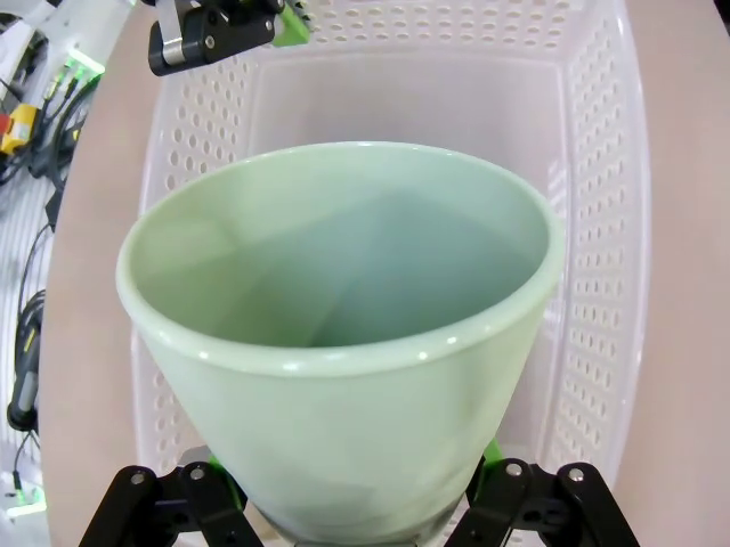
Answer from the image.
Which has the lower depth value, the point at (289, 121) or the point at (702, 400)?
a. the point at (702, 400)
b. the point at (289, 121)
a
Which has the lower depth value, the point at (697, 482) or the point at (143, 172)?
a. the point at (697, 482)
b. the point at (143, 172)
a
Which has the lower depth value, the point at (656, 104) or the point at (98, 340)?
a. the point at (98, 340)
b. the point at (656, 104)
b
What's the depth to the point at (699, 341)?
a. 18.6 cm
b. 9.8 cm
a
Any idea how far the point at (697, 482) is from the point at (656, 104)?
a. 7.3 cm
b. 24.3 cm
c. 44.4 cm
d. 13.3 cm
b
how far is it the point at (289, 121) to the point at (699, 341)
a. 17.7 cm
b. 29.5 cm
b
